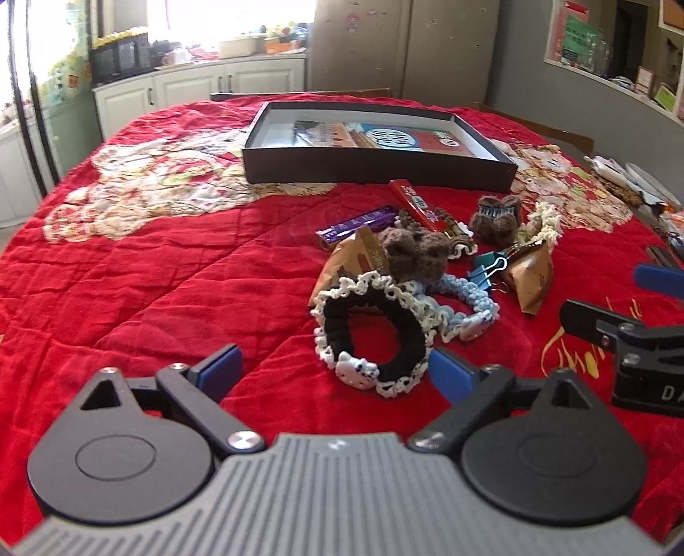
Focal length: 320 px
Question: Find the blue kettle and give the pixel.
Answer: I don't see a blue kettle.

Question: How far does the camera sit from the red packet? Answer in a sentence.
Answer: The camera is 10.5 inches from the red packet.

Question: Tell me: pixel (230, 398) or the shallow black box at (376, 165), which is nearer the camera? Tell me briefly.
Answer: Pixel (230, 398), I think.

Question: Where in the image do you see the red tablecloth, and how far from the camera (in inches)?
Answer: (128, 278), 8.2 inches

